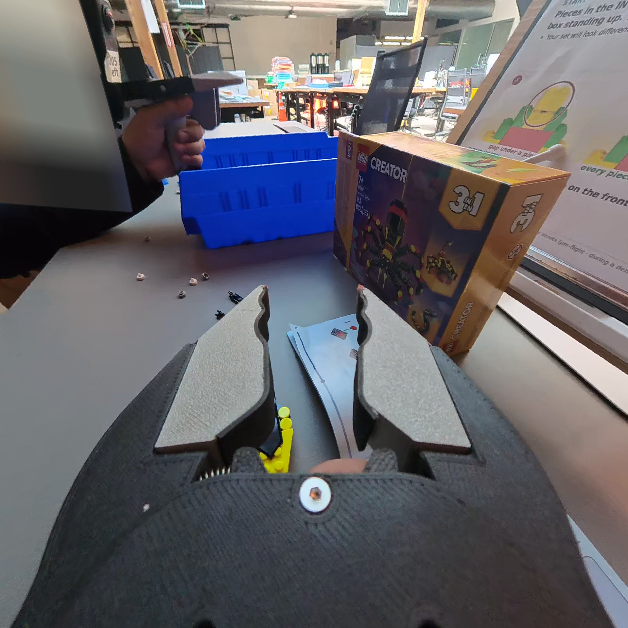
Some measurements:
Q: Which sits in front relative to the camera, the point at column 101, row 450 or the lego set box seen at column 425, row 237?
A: the point at column 101, row 450
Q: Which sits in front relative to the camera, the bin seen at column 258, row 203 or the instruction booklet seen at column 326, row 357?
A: the instruction booklet
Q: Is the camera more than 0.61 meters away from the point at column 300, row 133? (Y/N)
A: N
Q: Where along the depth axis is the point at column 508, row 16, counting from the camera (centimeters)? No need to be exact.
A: 468 centimeters
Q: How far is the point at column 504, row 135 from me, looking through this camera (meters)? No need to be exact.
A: 0.22 meters
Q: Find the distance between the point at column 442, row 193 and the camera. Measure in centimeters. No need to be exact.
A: 17 centimeters
